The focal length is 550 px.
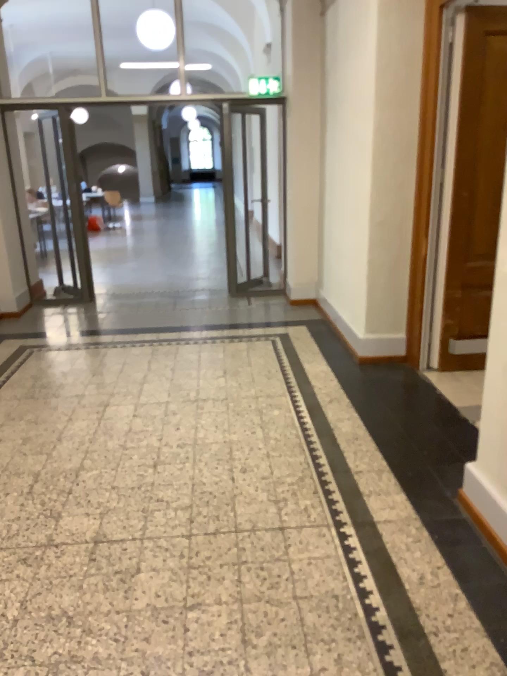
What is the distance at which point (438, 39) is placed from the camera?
354 cm

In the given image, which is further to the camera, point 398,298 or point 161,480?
point 398,298

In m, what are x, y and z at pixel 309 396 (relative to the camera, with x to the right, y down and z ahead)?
(0.38, 0.44, 3.74)

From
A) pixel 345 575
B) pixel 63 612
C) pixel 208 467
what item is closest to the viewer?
pixel 63 612

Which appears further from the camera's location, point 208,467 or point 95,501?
point 208,467

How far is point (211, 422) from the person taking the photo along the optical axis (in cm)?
341

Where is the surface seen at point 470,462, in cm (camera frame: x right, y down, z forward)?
(106, 64, 270)

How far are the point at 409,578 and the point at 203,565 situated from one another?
0.80m

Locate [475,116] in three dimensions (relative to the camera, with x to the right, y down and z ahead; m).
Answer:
(1.44, -1.38, 3.58)

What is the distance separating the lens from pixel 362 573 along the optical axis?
2.14 metres

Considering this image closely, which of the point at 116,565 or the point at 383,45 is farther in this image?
the point at 383,45

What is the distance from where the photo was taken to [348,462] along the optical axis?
9.58ft

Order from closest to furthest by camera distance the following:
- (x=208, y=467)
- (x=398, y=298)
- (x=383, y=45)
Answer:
(x=208, y=467) → (x=383, y=45) → (x=398, y=298)

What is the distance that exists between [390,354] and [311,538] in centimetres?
220

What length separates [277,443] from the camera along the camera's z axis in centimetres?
313

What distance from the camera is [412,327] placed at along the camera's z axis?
410 centimetres

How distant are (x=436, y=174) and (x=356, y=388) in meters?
1.55

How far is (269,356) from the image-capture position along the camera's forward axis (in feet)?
14.7

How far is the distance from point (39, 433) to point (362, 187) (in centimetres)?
276

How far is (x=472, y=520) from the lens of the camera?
2.39 metres

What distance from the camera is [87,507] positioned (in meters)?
2.60

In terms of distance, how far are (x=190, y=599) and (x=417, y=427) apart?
1.76m

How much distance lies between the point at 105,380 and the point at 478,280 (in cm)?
279
